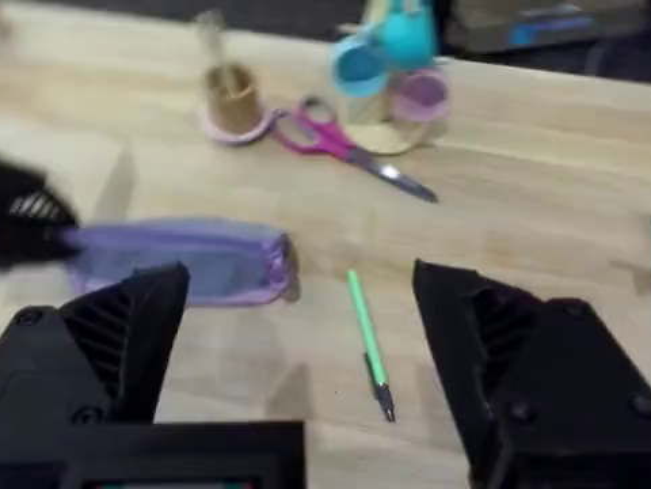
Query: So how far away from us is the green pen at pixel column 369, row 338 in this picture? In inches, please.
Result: Its depth is about 18.7 inches.
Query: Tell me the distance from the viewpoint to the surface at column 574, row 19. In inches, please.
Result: Approximately 67.2 inches.
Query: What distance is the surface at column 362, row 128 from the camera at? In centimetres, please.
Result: Looks like 56.9 centimetres.
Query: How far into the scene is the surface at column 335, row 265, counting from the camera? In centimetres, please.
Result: That's 51.0 centimetres.
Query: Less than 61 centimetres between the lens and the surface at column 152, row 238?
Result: yes
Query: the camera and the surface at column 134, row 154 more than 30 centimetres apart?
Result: yes
